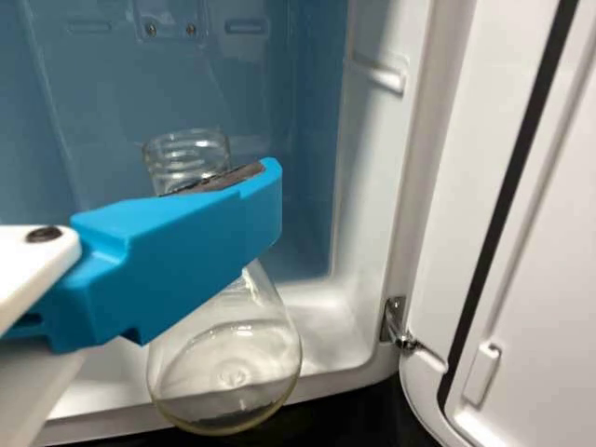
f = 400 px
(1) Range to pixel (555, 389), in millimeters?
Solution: 165mm
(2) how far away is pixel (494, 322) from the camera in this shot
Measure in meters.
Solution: 0.179m
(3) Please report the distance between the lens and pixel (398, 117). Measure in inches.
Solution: 7.1in
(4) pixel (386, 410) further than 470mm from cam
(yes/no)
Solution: No
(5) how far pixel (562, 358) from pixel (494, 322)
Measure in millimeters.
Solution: 28mm
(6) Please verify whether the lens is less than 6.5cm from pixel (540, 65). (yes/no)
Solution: No
